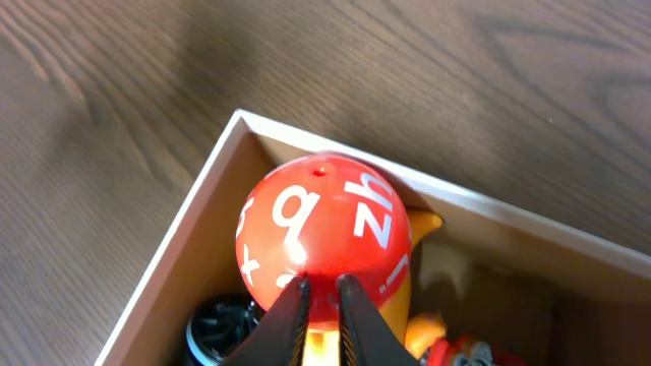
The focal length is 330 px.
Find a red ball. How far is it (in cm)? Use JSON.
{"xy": [323, 229], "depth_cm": 9.4}
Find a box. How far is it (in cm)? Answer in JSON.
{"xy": [556, 300], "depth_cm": 19.3}
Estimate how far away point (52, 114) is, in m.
0.266
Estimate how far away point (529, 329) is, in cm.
19.0
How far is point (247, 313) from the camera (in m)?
0.153
